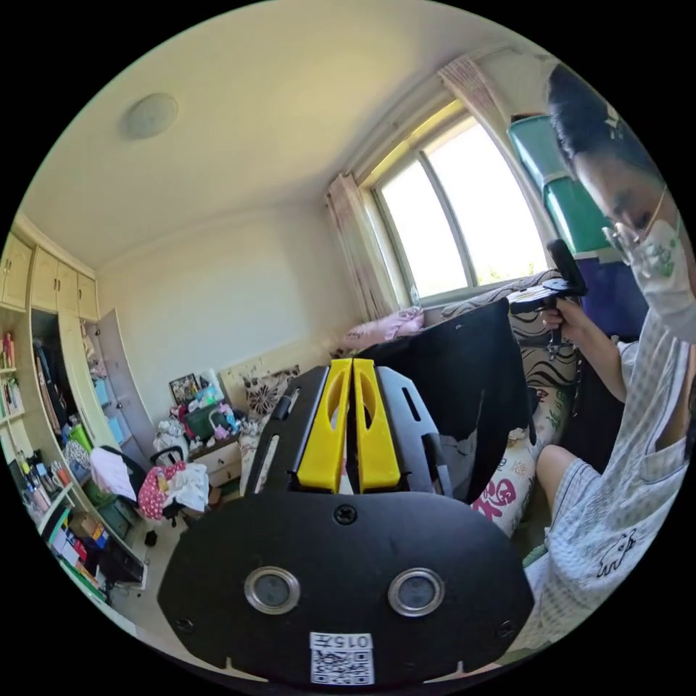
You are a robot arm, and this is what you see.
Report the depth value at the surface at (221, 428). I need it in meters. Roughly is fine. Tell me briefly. Maybe 2.0 m.
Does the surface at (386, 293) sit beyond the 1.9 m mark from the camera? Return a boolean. true
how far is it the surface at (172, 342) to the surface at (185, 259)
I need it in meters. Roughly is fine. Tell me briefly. 1.2 m or so.
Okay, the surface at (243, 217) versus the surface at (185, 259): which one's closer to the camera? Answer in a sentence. The surface at (185, 259) is closer.
